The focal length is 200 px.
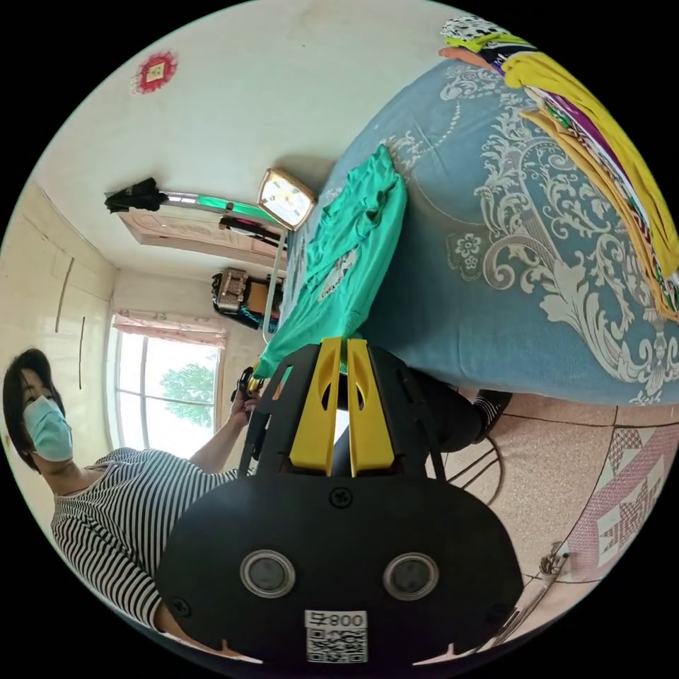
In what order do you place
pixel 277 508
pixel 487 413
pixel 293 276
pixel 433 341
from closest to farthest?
1. pixel 277 508
2. pixel 433 341
3. pixel 487 413
4. pixel 293 276

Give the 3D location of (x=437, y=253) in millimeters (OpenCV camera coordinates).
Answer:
(184, -170, 323)

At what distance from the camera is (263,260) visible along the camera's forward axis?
8.836 feet

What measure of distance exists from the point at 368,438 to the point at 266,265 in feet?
10.32

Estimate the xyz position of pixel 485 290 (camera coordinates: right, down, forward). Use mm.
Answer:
(213, -78, 235)

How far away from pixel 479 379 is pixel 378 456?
10.94 inches

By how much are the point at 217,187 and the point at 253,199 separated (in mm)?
350

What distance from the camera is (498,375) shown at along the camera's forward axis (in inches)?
8.65

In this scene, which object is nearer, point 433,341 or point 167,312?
point 433,341

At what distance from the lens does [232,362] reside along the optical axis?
11.963ft

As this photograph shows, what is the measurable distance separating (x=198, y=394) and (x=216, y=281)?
8.029 feet

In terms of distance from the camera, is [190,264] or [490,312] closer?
[490,312]

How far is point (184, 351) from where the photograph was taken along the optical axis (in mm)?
3349

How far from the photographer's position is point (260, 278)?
320.8 cm

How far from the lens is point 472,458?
69.9 cm

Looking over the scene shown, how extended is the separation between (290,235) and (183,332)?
125.24 inches

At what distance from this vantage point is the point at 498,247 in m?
0.22

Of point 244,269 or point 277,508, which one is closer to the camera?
point 277,508

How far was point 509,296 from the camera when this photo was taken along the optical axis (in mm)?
201

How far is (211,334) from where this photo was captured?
3405 mm

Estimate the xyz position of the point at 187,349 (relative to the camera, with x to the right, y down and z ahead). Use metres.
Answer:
(-3.150, 0.123, 3.372)

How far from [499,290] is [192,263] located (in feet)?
12.66

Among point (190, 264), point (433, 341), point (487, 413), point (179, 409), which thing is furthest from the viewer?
point (179, 409)
